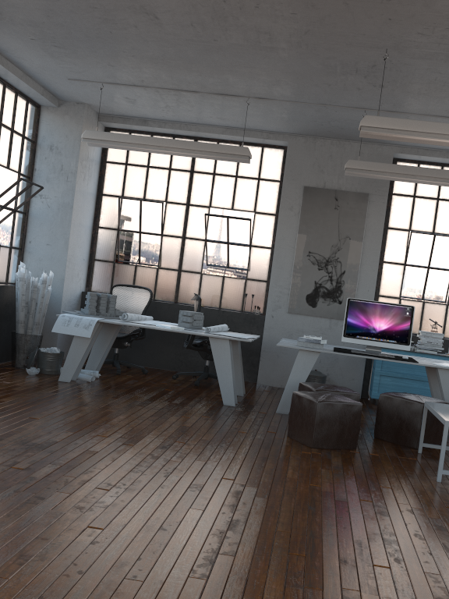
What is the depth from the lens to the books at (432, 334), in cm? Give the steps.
Opposite edges: (418, 333), (443, 334)
True size parallel to the image plane ~ 32.1 cm
Size in the image = sqrt((443 - 418)**2 + (334 - 333)**2) = 25 px
Focal length ~ 690 px
Distance = focal length * true size / size in the image = 690 * 32.1 / 25 = 886.0 cm
